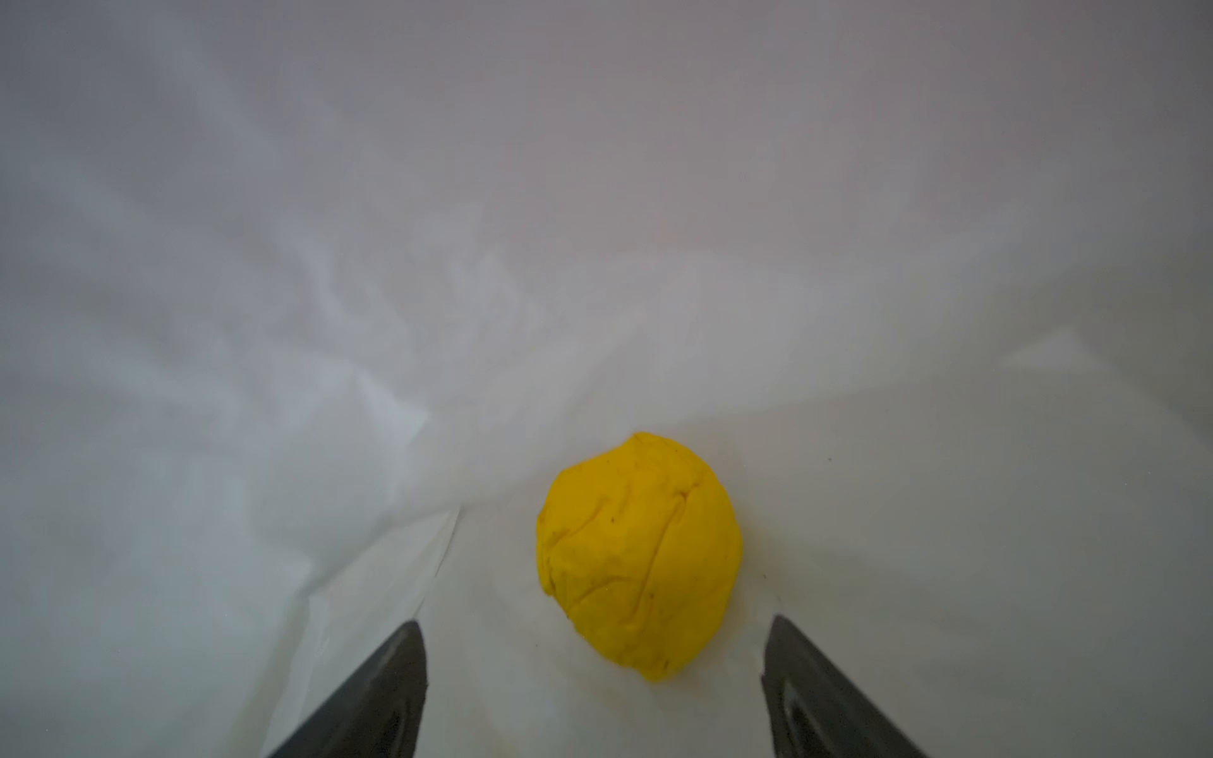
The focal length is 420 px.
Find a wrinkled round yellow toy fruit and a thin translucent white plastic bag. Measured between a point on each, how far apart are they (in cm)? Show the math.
Wrinkled round yellow toy fruit: pixel (637, 551), depth ≈ 14.3 cm
Thin translucent white plastic bag: pixel (810, 240), depth ≈ 27.8 cm
Difference across the image ≈ 19.3 cm
Depth difference = 27.8 - 14.3 = 13.5 cm
Distance = sqrt(difference across the image^2 + depth difference^2) = sqrt(19.3^2 + 13.5^2) = 23.6 cm
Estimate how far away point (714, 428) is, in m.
0.210
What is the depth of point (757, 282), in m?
0.271
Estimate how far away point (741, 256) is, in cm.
29.7
